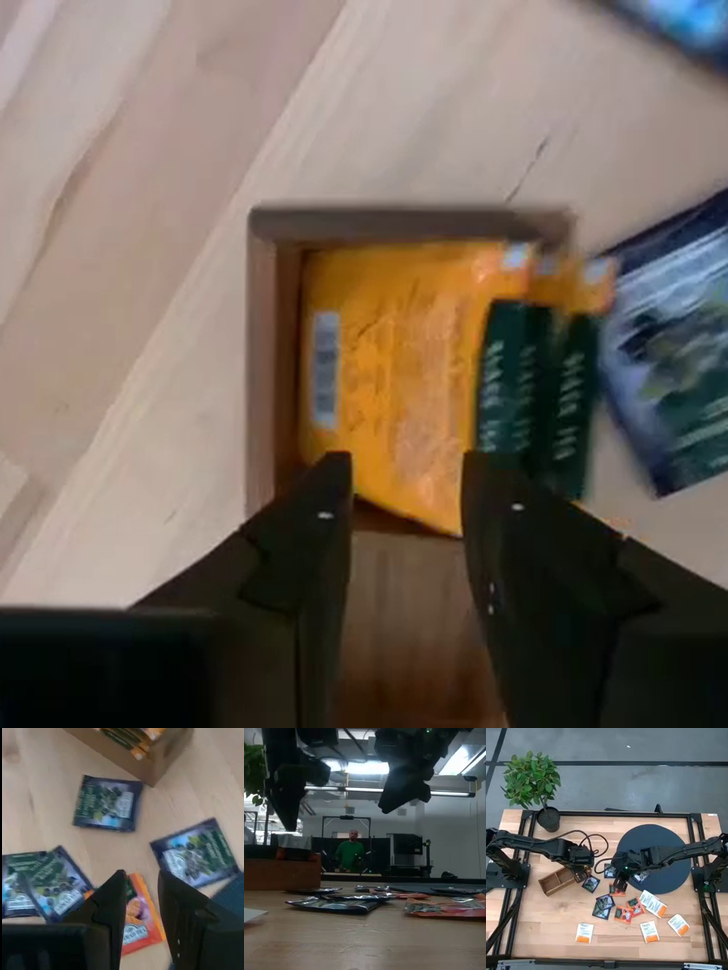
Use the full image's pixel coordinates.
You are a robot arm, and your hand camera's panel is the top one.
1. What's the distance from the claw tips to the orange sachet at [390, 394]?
0.053 meters
